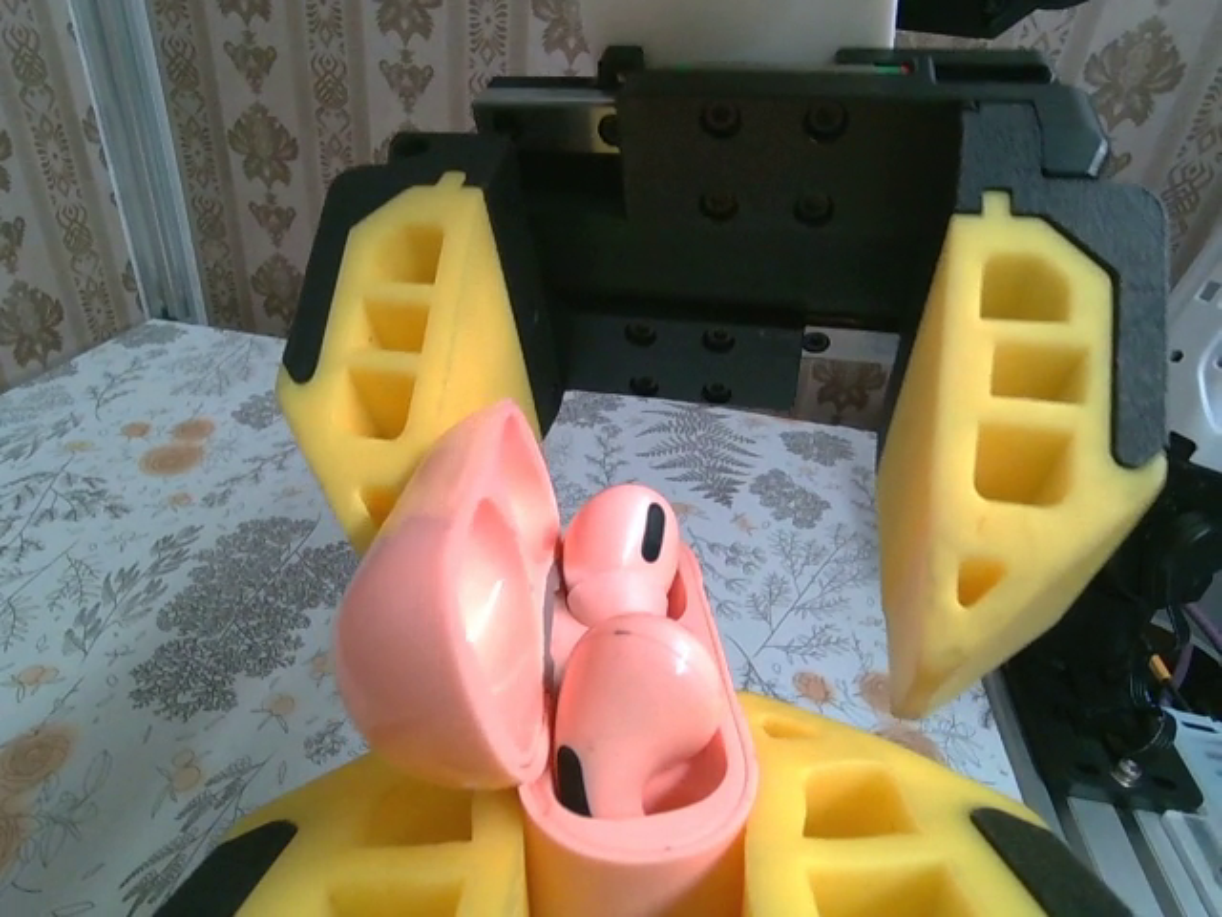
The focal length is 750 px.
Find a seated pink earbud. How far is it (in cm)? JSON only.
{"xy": [642, 702], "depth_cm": 6.2}
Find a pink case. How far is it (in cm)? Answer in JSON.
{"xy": [440, 629], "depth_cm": 5.3}
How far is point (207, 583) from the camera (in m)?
0.414
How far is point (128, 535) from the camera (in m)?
0.442
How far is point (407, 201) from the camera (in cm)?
11.3
